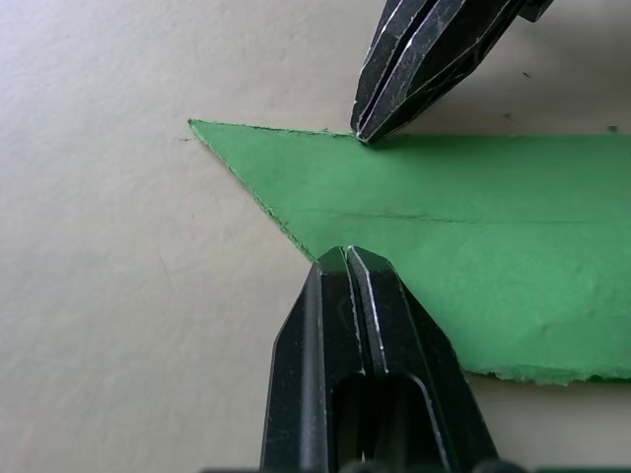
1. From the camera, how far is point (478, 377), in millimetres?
87mm
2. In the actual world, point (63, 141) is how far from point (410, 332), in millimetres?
127mm
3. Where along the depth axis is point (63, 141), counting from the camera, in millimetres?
128mm
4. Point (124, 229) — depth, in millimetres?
111mm
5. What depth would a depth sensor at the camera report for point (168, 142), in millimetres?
126mm
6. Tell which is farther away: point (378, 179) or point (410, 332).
Point (378, 179)
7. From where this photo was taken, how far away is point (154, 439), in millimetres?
84mm
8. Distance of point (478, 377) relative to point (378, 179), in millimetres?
58mm
